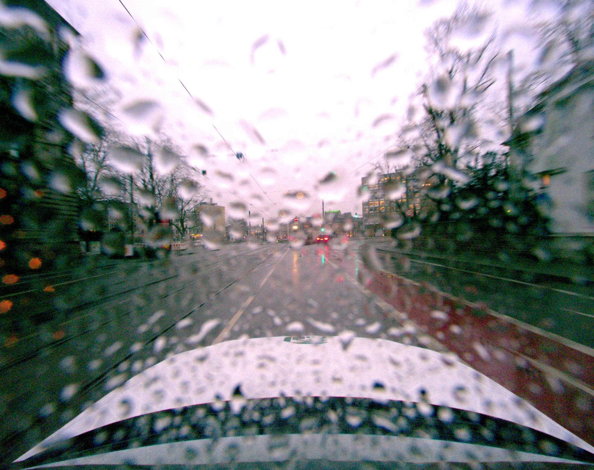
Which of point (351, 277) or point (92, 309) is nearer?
point (92, 309)

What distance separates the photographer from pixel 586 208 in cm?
1131

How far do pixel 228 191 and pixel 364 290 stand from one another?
376 inches

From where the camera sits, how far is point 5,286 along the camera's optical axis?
12.1 metres

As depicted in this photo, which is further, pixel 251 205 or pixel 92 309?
pixel 251 205

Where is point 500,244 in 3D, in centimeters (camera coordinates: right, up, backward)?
(1189, -52, -1519)

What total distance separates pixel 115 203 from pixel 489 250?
148 feet

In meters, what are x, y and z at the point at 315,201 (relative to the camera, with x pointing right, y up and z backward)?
(2.63, 4.61, -36.98)

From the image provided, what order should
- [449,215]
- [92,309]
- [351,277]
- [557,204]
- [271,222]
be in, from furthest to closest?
[271,222]
[449,215]
[557,204]
[351,277]
[92,309]

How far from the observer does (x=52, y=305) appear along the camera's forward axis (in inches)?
257

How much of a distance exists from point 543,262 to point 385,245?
11.7 m

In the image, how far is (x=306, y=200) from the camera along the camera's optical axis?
41249mm

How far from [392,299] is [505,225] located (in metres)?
13.0

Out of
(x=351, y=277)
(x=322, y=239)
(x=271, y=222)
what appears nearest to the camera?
(x=351, y=277)

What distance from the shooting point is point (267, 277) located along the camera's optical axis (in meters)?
9.82

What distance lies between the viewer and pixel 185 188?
82.6 ft

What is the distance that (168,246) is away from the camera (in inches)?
1087

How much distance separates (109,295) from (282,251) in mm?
29645

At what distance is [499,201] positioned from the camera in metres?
19.4

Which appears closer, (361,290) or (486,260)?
(361,290)

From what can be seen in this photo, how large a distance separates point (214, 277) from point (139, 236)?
119 ft

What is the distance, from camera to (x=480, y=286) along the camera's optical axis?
7.57 metres

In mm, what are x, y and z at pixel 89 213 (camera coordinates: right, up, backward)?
(-23353, 2333, -30335)
